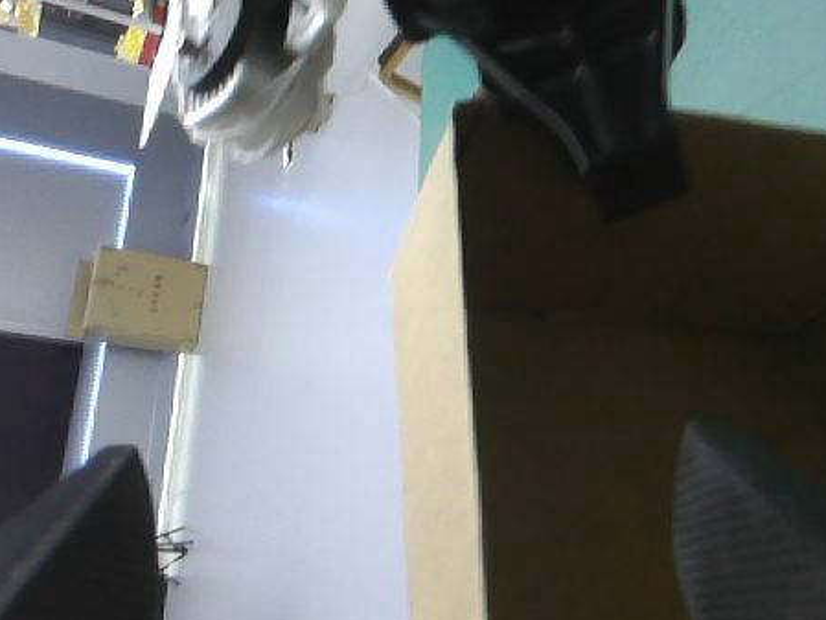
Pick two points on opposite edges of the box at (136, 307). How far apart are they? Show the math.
Physical span ~ 61.3 cm
Opposite edges: (131, 347), (145, 252)
Span in pixels = sqrt((145 - 131)**2 + (347 - 252)**2) = 96 px
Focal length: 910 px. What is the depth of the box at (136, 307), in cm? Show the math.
Distance from the camera = focal length * physical span / span in pixels = 910 * 61.3 / 96 = 581.1 cm
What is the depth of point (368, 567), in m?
2.770
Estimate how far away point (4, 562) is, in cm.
8.8
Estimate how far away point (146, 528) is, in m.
0.116
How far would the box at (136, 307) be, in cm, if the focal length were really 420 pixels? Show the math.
Distance from the camera = focal length * physical span / span in pixels = 420 * 61.3 / 96 = 268.2 cm
